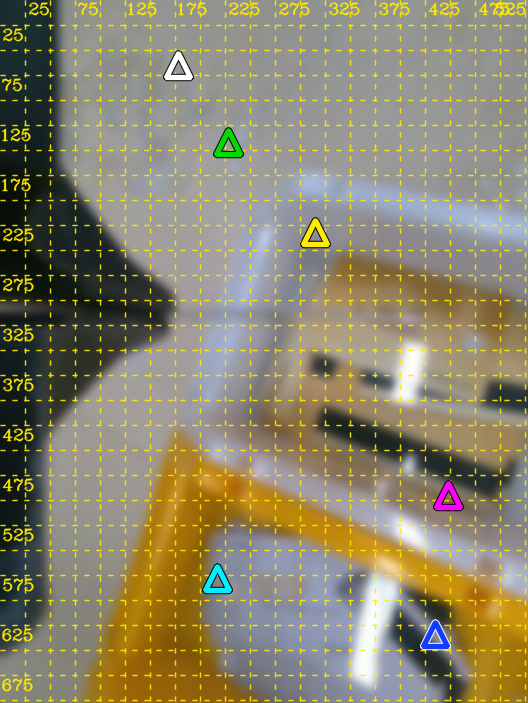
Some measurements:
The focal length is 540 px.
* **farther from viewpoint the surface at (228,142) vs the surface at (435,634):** surface at (228,142)
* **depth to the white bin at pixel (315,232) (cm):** 25.7
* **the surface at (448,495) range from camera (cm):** 24.7
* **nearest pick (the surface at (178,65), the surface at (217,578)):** surface at (217,578)
